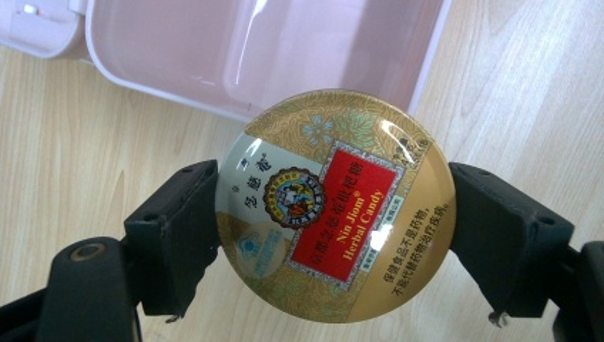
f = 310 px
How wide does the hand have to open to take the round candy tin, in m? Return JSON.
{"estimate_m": 0.068}
